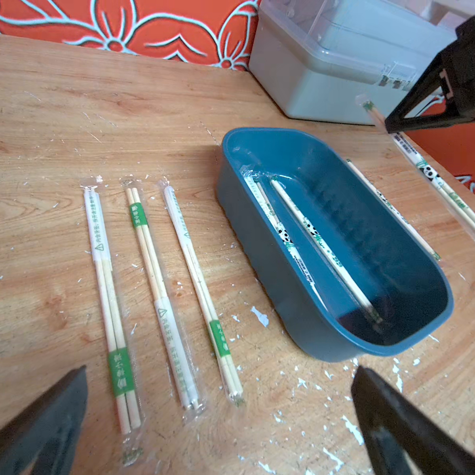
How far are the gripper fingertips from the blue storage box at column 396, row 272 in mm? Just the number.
267

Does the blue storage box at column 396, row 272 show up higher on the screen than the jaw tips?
yes

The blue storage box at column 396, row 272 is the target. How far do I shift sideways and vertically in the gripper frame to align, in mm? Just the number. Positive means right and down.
(191, 76)

